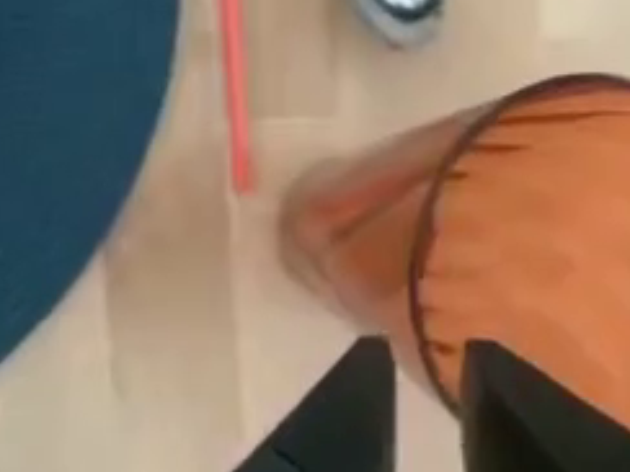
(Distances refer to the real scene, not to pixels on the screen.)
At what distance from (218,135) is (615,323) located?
0.168 metres

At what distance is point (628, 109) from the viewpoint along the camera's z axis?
0.206 metres

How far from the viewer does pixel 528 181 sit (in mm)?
232

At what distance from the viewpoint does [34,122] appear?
300 millimetres

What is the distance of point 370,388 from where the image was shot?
0.087 metres

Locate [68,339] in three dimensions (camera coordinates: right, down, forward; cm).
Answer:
(-9.0, 3.8, 30.7)

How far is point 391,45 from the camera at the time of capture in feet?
1.118

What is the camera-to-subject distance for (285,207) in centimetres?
33.0

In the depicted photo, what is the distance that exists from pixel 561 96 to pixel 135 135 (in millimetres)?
165

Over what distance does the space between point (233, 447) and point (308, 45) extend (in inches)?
6.36

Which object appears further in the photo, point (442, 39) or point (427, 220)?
point (442, 39)

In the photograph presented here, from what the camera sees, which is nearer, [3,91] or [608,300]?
[608,300]

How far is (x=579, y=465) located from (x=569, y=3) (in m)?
0.337

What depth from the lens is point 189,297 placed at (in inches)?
12.62

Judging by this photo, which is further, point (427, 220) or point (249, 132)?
point (249, 132)

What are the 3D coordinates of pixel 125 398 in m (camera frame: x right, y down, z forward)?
(-0.071, 0.061, 0.314)

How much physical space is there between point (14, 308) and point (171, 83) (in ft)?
0.328

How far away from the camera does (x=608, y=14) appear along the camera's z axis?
37.6cm

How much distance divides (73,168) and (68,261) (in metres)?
0.034

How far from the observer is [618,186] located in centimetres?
21.8

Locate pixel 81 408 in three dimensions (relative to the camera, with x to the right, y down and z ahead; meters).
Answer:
(-0.086, 0.064, 0.309)
